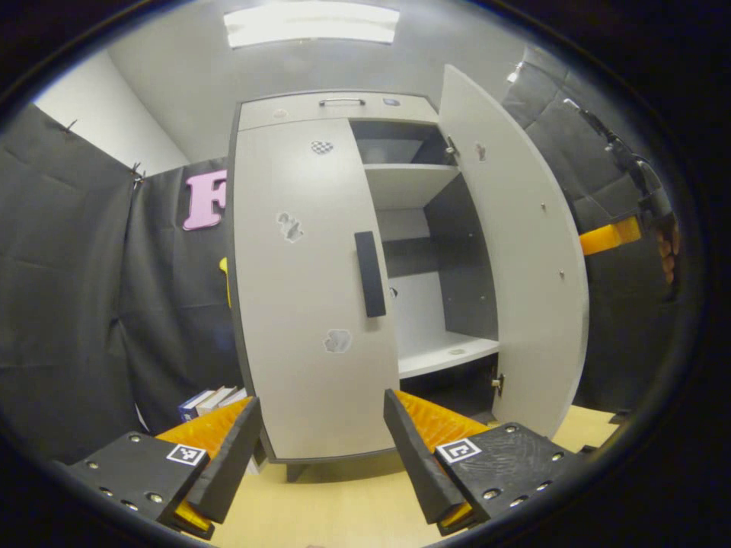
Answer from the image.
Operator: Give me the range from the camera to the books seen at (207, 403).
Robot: 41.6 cm.
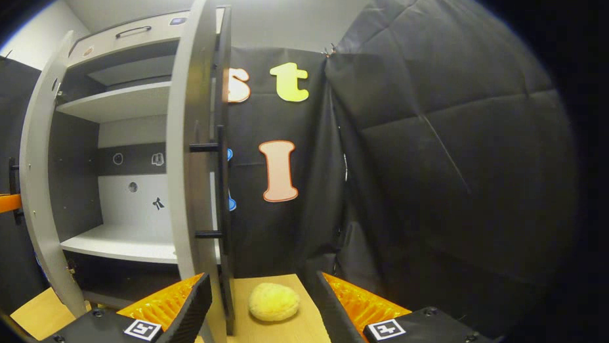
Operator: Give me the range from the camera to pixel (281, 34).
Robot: 109.2 cm.
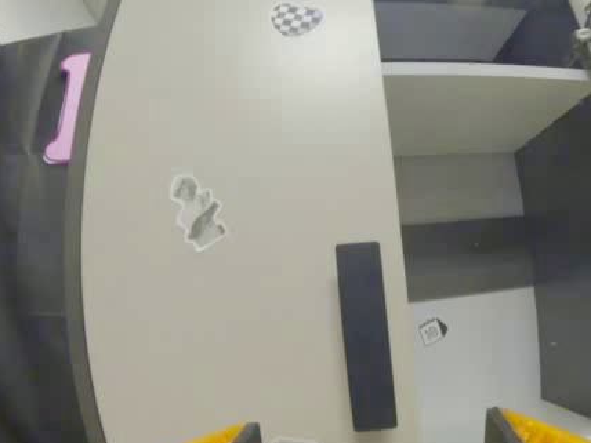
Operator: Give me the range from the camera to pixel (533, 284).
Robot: 58.3 cm.
